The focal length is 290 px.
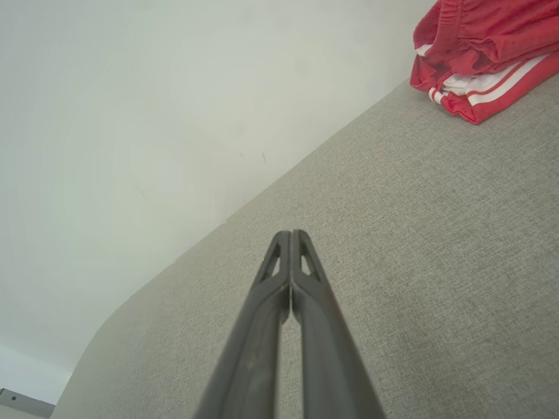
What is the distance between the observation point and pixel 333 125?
60.1cm

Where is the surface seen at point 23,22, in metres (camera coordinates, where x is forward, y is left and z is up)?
(0.532, 0.454, 0.331)

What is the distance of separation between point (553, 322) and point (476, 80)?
21.1 cm

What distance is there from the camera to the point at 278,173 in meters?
0.66

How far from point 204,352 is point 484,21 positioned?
38.4cm

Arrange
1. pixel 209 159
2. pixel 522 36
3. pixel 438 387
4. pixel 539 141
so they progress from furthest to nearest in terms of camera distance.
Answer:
pixel 209 159
pixel 522 36
pixel 539 141
pixel 438 387

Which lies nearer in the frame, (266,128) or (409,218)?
(409,218)

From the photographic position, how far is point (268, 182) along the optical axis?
0.67 meters

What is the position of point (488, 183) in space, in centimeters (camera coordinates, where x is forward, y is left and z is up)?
(19.0, -14.7, 1.9)

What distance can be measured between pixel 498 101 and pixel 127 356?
521mm

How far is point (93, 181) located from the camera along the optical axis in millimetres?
678

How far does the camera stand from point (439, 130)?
263 mm

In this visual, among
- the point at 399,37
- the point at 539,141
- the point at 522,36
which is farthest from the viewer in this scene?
the point at 399,37

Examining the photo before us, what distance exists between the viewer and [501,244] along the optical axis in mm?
159

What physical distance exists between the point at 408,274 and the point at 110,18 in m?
0.64

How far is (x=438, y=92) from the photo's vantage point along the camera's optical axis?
27.4cm

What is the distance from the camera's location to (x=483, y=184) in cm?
19.3

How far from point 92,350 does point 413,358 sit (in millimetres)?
635

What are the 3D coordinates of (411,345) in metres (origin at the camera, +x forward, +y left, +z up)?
(0.157, -0.078, -0.081)

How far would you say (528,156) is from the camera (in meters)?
0.18

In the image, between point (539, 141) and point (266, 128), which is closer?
point (539, 141)

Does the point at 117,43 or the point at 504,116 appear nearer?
the point at 504,116

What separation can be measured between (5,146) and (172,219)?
1.219 feet
